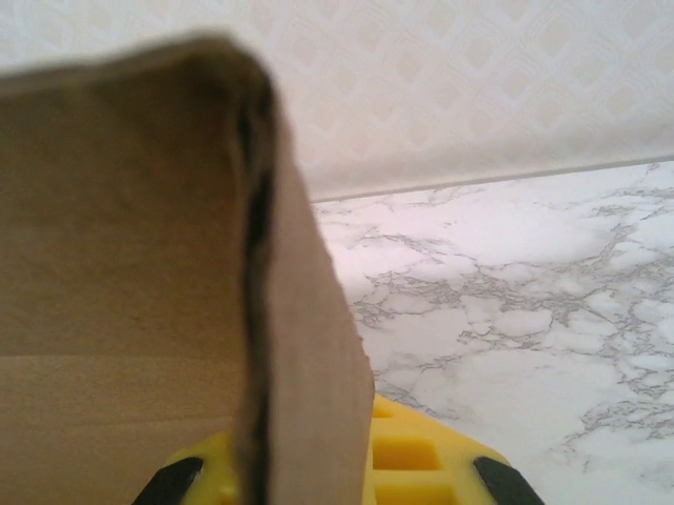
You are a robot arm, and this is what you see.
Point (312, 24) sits three hundred eighty-two millimetres from the camera.
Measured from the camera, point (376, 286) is three hundred fifty-four millimetres away.
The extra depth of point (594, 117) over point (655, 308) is one hundred twenty-nine millimetres.
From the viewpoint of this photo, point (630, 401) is two hundred thirty-five millimetres away.
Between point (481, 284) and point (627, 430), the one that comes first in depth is point (627, 430).
